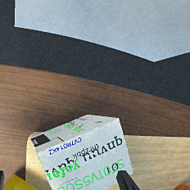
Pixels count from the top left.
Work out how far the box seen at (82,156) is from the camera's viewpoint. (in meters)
0.16 meters

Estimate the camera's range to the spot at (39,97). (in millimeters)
223 millimeters

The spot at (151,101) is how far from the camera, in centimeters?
28 centimeters

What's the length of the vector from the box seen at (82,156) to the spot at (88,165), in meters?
0.01 meters

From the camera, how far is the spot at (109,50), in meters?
1.10 meters

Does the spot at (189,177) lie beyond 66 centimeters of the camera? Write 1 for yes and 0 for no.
0

